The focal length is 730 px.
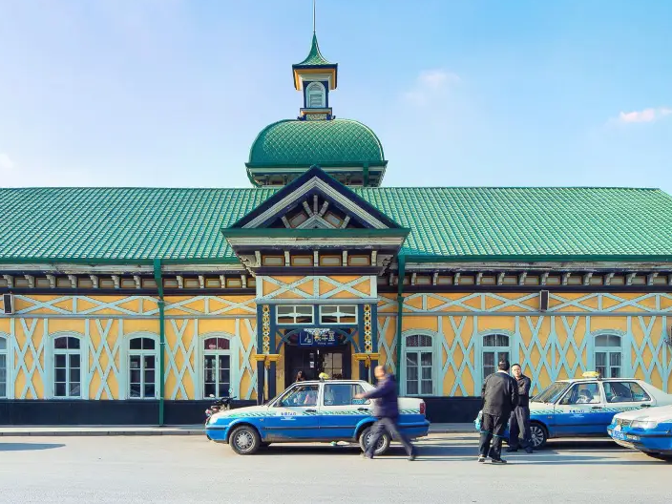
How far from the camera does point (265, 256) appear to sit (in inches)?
678

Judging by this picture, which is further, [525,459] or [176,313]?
[176,313]

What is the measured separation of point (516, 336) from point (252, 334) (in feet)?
22.3

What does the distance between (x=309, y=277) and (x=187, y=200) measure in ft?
24.0

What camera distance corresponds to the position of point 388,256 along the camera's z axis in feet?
57.0

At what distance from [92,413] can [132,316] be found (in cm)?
264

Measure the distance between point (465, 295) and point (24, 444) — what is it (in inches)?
429

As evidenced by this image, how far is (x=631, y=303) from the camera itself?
19.0m

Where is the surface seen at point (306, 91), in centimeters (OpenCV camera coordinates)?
(-118, -652, 2951)

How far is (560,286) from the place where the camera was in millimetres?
19028

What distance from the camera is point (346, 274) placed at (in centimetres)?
1732

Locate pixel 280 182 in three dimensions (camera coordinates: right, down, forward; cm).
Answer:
(-201, -249, 2617)

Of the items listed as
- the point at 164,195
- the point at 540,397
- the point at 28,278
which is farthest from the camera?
the point at 164,195

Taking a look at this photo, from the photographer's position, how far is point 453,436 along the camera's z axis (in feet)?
53.2

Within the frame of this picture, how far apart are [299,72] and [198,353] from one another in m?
14.5

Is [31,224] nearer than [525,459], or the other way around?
[525,459]

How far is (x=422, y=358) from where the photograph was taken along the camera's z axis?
1891 cm

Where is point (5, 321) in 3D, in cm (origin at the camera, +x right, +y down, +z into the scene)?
(-853, 178, 1872)

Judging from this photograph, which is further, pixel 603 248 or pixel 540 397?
pixel 603 248

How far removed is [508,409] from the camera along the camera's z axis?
11912 millimetres

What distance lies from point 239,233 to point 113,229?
18.7 ft

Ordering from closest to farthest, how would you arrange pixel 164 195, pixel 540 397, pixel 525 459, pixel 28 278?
pixel 525 459 → pixel 540 397 → pixel 28 278 → pixel 164 195

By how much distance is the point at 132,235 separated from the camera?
2017cm
